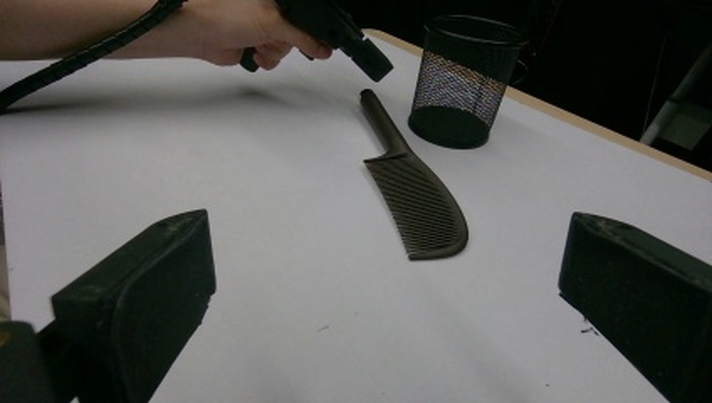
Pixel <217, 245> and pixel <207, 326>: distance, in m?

0.055

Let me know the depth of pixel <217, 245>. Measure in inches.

8.7

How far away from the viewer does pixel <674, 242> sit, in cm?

26.5

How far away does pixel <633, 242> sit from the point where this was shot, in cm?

7.2

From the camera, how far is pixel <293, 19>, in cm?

31.5

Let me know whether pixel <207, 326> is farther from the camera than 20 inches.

no

